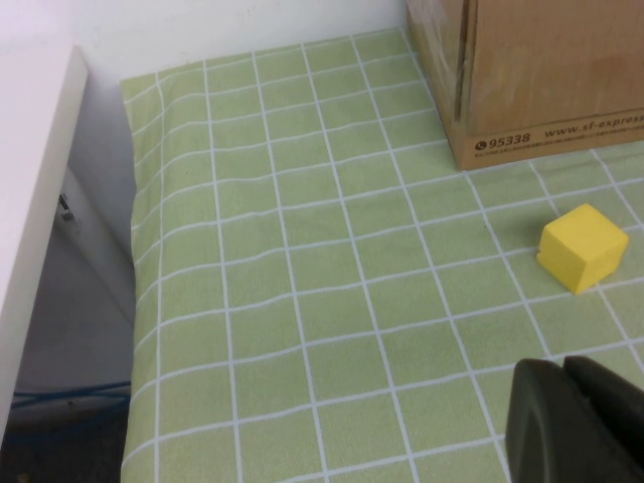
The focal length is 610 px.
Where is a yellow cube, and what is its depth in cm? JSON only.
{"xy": [584, 248], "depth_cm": 37.5}
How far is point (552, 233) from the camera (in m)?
0.386
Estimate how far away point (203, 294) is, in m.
0.434
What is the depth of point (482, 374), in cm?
37.0
